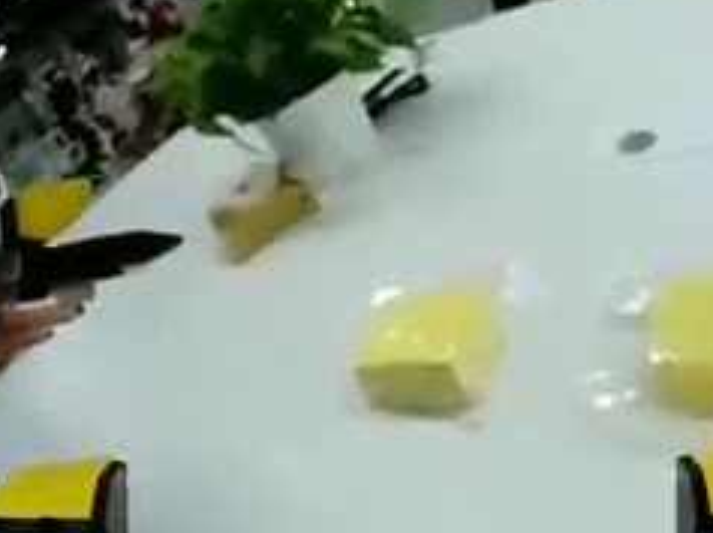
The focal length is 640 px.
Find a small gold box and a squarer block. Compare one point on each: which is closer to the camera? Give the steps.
Small gold box: at (260, 206), depth ≈ 79.7 cm
Squarer block: at (434, 344), depth ≈ 41.4 cm
Compare the depths: 41.4 < 79.7
Closer to the camera: squarer block
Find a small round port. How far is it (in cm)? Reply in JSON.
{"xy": [636, 143], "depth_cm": 57.7}
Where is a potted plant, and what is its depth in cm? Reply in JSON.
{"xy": [290, 49], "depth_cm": 78.2}
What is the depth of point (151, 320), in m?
0.793
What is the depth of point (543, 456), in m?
0.338
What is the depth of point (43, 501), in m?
0.080
